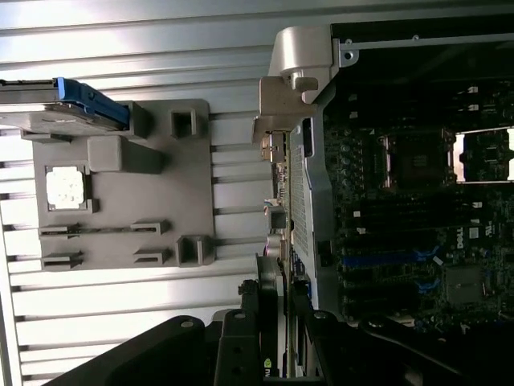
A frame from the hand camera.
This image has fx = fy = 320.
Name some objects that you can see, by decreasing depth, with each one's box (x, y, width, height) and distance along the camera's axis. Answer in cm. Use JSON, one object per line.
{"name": "gray plastic block", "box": [133, 248, 38, 19], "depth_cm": 38.4}
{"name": "open computer chassis", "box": [255, 15, 259, 319], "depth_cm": 38.0}
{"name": "gray plastic block", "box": [176, 236, 38, 31], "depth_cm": 38.0}
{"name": "gray plastic block", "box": [130, 220, 40, 15], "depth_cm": 37.9}
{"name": "gray plastic block", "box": [42, 252, 41, 20], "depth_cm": 37.5}
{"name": "gray plastic block", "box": [169, 101, 39, 38], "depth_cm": 37.4}
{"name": "gray plastic block", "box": [39, 224, 41, 16], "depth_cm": 37.3}
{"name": "gray plastic block", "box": [21, 130, 51, 14], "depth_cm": 35.3}
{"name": "gray plastic block", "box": [88, 136, 75, 39], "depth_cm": 25.3}

